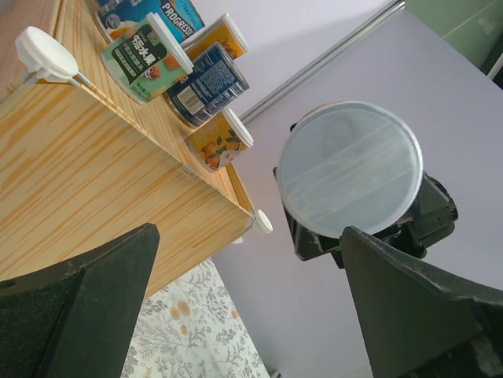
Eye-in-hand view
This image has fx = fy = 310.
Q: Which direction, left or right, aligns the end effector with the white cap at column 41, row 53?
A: left
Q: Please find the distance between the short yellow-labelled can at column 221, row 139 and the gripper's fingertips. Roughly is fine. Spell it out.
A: eleven inches
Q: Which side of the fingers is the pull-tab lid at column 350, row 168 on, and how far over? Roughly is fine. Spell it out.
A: two inches right
